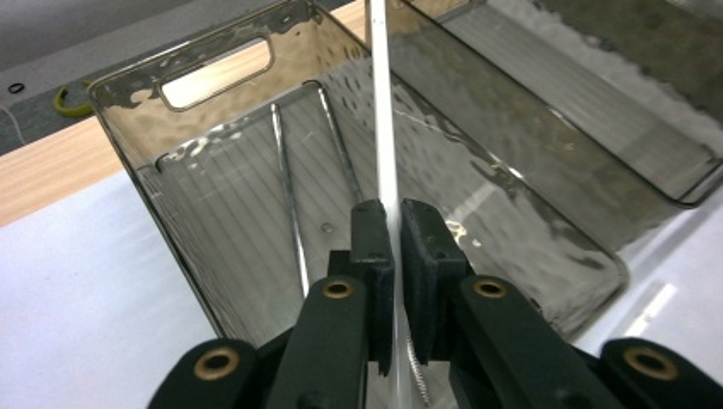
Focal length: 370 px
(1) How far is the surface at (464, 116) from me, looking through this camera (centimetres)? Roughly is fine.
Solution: 27 cm
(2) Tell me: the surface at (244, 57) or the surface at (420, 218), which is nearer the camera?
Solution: the surface at (420, 218)
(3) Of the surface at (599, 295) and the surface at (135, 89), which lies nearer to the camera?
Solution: the surface at (599, 295)
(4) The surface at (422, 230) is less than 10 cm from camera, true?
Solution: yes
